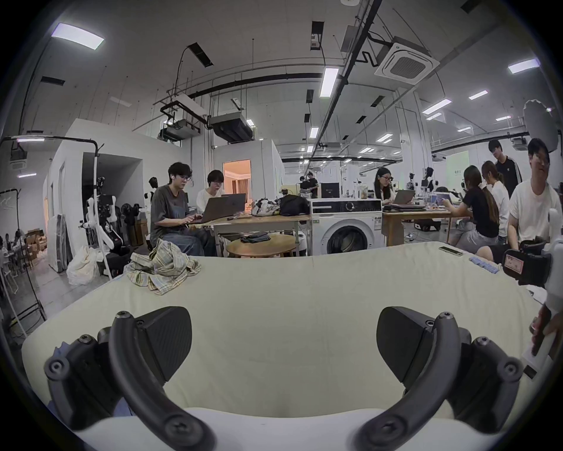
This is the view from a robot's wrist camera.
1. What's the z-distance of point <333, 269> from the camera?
around 27.5 in
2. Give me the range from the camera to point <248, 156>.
around 228.9 in
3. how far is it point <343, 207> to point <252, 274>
around 33.2 in
